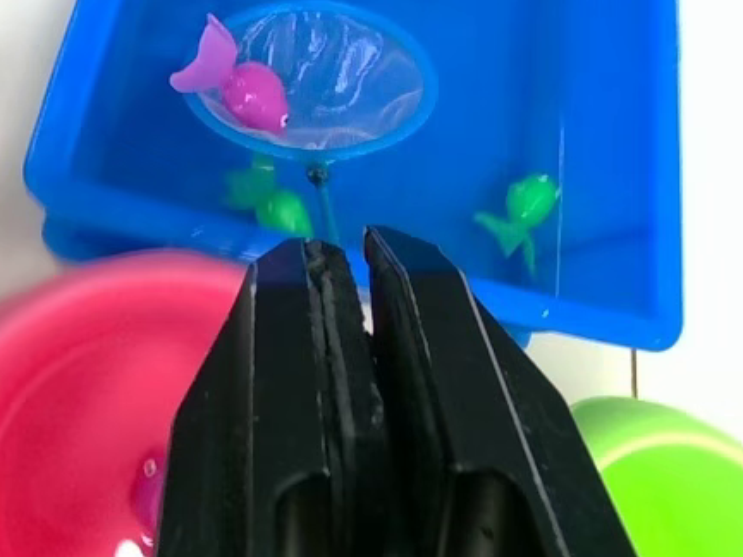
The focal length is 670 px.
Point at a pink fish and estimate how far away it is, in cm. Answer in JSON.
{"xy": [251, 95], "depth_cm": 20.9}
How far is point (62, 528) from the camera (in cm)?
18.9
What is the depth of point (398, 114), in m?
0.212
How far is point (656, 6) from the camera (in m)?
0.240
